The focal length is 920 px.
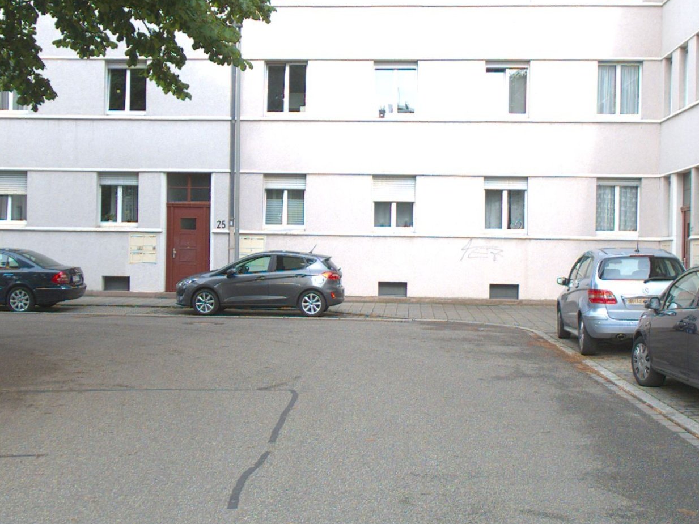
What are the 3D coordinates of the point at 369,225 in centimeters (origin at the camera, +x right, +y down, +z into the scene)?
(54, -94, 2514)

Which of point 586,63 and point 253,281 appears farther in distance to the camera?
point 586,63

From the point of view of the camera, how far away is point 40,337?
15.6 m

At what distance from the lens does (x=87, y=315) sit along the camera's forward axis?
2076cm

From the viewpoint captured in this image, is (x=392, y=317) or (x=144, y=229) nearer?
(x=392, y=317)

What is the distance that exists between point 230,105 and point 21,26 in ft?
35.8

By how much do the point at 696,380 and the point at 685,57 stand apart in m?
15.0

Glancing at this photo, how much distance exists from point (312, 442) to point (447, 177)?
18.2 m

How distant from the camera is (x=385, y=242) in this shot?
25.1 m

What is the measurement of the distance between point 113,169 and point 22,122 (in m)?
2.90

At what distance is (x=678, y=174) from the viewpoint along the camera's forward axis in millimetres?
23350

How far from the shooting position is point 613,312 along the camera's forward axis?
13.8 m

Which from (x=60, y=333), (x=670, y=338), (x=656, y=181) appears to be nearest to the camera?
(x=670, y=338)

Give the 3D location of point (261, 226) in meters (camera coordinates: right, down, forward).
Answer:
(-2.46, -0.94, 25.33)

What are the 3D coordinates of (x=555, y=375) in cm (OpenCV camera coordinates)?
(260, 137, 1163)

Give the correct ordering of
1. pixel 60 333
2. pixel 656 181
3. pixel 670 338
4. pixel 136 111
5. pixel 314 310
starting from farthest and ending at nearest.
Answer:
1. pixel 136 111
2. pixel 656 181
3. pixel 314 310
4. pixel 60 333
5. pixel 670 338

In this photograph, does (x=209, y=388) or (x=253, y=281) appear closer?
(x=209, y=388)

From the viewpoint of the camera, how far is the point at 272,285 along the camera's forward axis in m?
21.2

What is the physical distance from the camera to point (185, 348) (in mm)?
13837

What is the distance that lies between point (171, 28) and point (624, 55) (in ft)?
52.5

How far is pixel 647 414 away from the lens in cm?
886

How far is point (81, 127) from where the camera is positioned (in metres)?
25.5

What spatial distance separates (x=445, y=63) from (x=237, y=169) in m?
6.35
